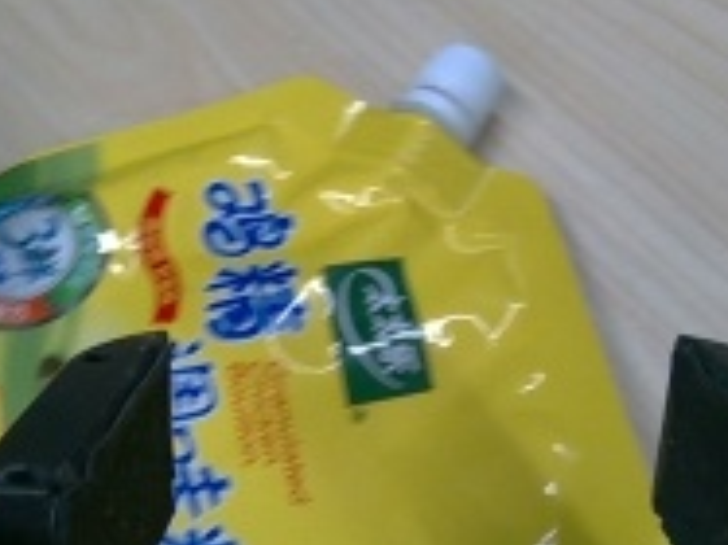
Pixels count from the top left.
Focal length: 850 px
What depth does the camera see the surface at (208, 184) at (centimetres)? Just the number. 21.2
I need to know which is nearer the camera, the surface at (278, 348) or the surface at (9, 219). surface at (278, 348)
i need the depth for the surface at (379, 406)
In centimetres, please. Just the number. 17.8
